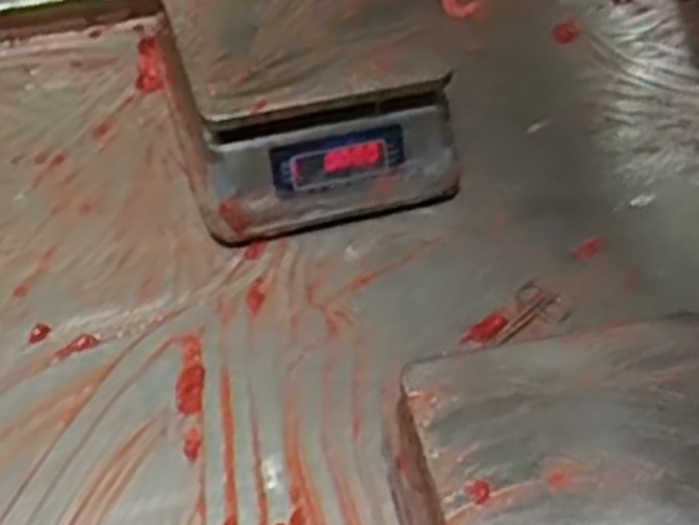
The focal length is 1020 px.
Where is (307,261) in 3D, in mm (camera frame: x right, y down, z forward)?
(-37, -1, 920)

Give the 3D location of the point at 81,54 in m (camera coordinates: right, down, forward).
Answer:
(-0.277, -0.215, 1.096)

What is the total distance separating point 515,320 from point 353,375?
5.88 inches

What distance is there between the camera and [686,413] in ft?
2.158

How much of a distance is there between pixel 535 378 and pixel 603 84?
0.486 meters

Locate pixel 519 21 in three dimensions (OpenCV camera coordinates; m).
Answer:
(0.187, -0.264, 1.125)

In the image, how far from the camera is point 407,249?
924mm

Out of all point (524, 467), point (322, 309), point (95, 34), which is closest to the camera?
point (524, 467)

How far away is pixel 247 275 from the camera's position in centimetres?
91.6

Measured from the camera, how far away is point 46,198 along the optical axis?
3.214 ft

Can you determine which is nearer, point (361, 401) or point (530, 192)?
point (361, 401)

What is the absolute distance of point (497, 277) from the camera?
93.3cm

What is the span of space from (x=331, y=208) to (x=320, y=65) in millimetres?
127

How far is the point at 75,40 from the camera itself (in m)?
1.119

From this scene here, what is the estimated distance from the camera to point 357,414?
2.691 ft

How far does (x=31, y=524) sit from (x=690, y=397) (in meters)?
0.481

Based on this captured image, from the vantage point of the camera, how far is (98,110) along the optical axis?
104.1 centimetres

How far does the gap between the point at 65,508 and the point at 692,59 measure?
741 millimetres

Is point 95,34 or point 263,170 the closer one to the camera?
point 263,170

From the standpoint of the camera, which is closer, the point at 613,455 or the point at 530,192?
the point at 613,455

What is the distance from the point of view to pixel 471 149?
97.0 cm

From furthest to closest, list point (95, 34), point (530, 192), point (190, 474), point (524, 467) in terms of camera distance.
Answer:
point (95, 34), point (530, 192), point (190, 474), point (524, 467)

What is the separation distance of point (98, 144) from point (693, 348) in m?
0.606
